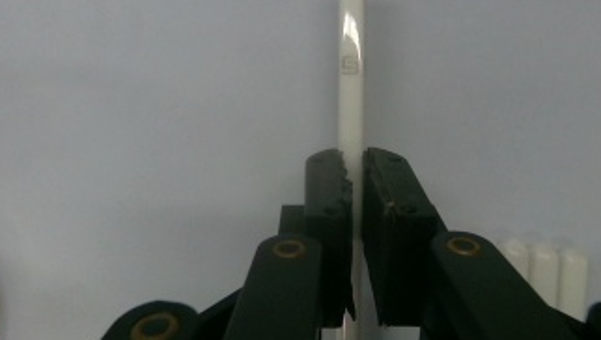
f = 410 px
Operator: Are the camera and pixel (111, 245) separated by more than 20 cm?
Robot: no
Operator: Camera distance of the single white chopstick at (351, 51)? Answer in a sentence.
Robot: Along the camera's viewing axis, the single white chopstick at (351, 51) is 9.3 cm out.
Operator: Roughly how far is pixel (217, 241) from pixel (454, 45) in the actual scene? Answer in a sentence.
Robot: As the crow flies, pixel (217, 241) to pixel (454, 45) is 9.4 cm.
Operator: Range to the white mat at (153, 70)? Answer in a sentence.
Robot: The distance from the camera to the white mat at (153, 70) is 13.1 cm.
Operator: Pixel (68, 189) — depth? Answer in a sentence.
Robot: The distance between the lens and pixel (68, 189) is 13.1 cm.
